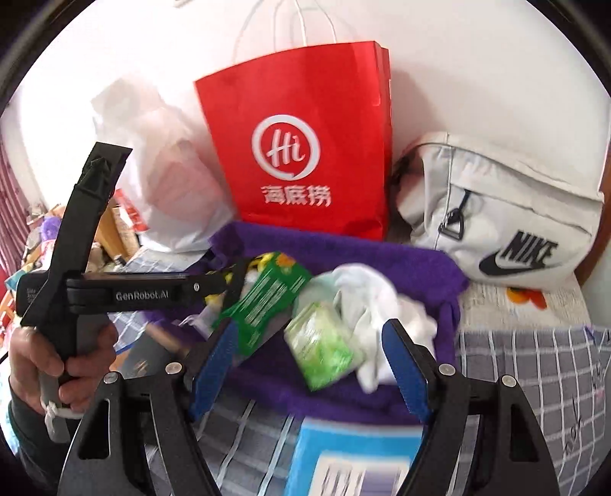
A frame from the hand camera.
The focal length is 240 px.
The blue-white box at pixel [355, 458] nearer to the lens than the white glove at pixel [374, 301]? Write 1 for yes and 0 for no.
1
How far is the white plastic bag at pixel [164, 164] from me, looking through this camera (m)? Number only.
0.276
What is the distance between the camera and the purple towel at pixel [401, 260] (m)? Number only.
0.280
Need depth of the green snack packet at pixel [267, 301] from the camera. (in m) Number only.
0.262
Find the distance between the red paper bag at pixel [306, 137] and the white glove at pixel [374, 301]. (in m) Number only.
0.186
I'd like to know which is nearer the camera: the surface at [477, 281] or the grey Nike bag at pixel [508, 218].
grey Nike bag at pixel [508, 218]
